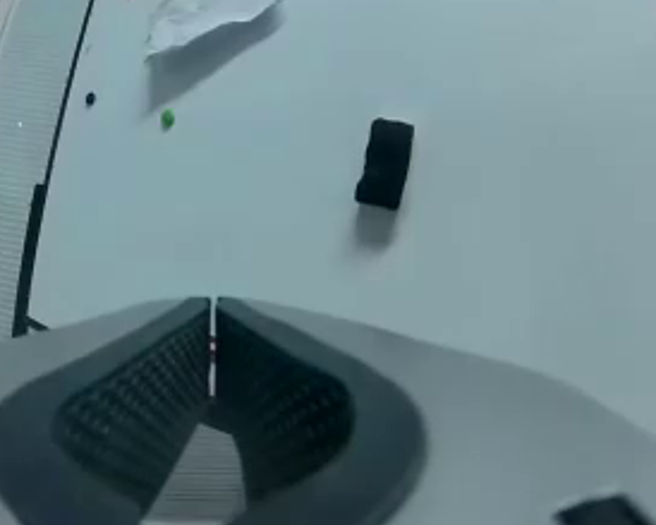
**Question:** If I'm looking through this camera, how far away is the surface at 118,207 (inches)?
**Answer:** It's 23.9 in away.

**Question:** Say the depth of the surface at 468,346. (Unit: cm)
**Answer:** It's about 47.4 cm away.

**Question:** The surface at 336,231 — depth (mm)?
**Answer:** It's 510 mm away.

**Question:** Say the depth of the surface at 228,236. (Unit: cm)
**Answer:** That's 54.9 cm.

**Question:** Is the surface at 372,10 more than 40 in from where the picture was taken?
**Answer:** No

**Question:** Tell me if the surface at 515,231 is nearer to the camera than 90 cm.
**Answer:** Yes

